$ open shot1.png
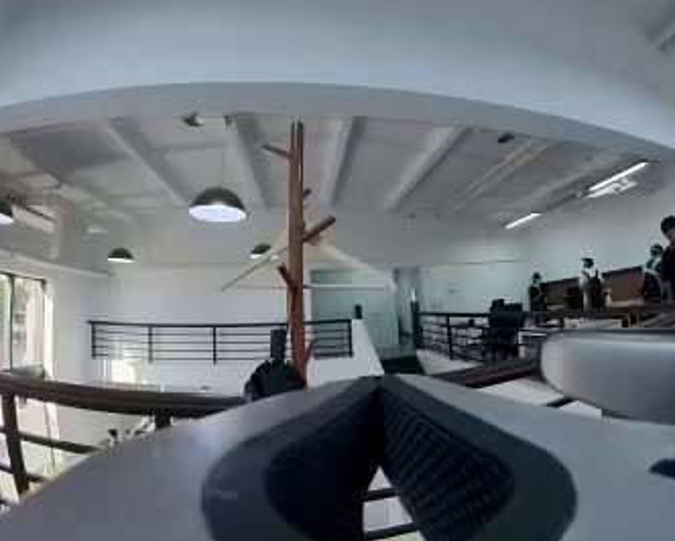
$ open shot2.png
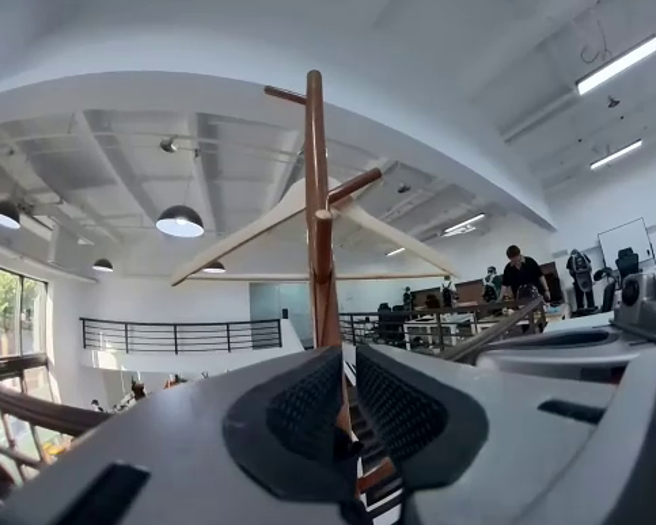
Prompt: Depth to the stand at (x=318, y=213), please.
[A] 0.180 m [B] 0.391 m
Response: A

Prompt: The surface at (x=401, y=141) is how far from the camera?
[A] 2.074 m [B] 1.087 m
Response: B

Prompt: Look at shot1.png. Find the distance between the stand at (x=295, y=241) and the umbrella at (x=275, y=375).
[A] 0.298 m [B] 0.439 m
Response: A

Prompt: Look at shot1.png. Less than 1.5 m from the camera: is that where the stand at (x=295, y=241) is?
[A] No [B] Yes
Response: B

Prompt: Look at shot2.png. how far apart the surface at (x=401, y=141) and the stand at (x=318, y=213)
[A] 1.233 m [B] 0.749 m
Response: A

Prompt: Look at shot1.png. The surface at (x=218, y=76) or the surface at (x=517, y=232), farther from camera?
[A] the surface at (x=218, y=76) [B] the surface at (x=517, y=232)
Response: B

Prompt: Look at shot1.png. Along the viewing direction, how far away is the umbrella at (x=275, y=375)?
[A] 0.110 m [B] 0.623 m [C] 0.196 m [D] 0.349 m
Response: B

